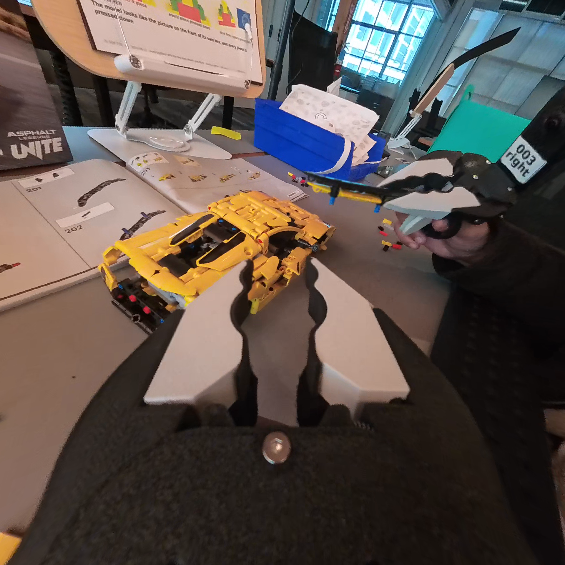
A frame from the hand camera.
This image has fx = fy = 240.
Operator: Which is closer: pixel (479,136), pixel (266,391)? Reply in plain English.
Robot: Pixel (266,391), it seems.
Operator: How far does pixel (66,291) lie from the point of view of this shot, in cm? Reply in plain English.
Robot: It's about 20.2 cm away.
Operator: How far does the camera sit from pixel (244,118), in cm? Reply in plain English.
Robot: It's roughly 360.1 cm from the lens.
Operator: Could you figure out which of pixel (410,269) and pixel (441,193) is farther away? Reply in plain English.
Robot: Pixel (410,269) lies farther out.
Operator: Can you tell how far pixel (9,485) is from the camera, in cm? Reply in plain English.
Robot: Around 11.9 cm.
